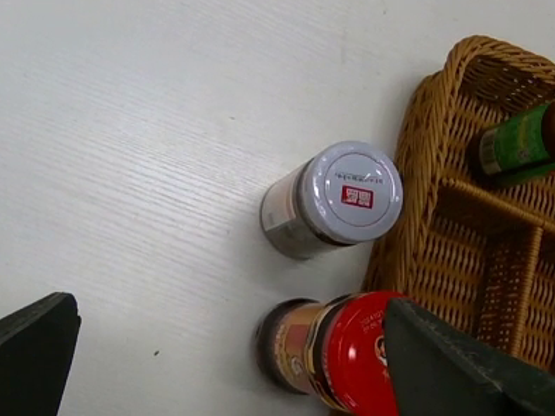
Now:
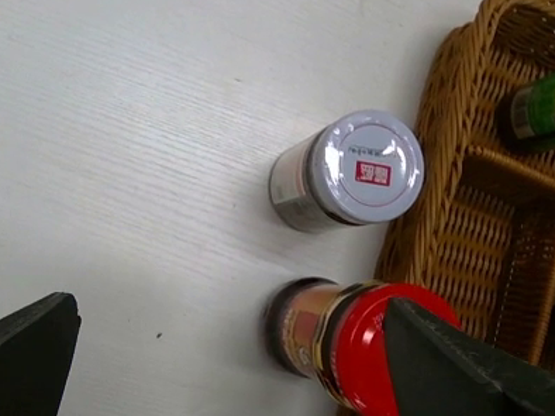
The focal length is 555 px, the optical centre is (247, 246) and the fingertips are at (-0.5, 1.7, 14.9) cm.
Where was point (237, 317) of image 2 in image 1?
[229, 338]
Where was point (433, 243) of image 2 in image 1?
[413, 266]
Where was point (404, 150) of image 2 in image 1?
[385, 176]
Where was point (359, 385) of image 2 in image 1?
[352, 389]
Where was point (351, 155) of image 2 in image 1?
[337, 180]
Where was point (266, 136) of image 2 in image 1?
[258, 168]
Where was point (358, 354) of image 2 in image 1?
[349, 358]
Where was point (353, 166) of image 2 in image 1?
[339, 190]
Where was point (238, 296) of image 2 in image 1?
[231, 317]
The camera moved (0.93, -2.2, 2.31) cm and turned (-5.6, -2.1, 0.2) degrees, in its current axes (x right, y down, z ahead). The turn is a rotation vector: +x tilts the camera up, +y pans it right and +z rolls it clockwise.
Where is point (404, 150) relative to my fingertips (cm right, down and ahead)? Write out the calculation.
In image 1: (385, 176)
Lens distortion: small
Without the rotation = (385, 176) rotated by (5.6, 2.1, -0.2) degrees = (409, 118)
Shift in y = 118 - 150 = -32 px
Pixels from centre = 118 - 246 = -128 px
Depth = (focal length * move down - pixels from centre * move ahead) / shift = (555 * (-2.2) - (-128) * 2.31) / (-32) = (-1221 - (-295.68)) / (-32) = -925.32 / (-32) = 28.9 cm
Right of the camera = (x - centre x) * depth / focal length = (404 - 247) * 28.9 / 555 = 8.2 cm
Down from the camera = (y - centre y) * depth / focal length = (150 - 246) * 28.9 / 555 = -5.0 cm
From the fingertips = (right, down, depth) - fingertips = (8.2, -5.0, 28.9) - (-0.5, 1.7, 14.9) = (8.7, -6.7, 14.0) cm
Is that point where the fingertips would close? no
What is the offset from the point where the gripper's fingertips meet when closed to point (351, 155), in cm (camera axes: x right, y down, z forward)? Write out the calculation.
In image 1: (337, 180)
Lens distortion: small
Without the rotation = (337, 180) rotated by (5.6, 2.1, -0.2) degrees = (359, 123)
Shift in y = 123 - 155 = -32 px
Pixels from centre = 123 - 246 = -123 px
Depth = (focal length * move down - pixels from centre * move ahead) / shift = (555 * (-2.2) - (-123) * 2.31) / (-32) = (-1221 - (-284.13)) / (-32) = -936.87 / (-32) = 29.3 cm
Right of the camera = (x - centre x) * depth / focal length = (351 - 247) * 29.3 / 555 = 5.5 cm
Down from the camera = (y - centre y) * depth / focal length = (155 - 246) * 29.3 / 555 = -4.8 cm
From the fingertips = (right, down, depth) - fingertips = (5.5, -4.8, 29.3) - (-0.5, 1.7, 14.9) = (6.0, -6.5, 14.4) cm
Is that point where the fingertips would close? no
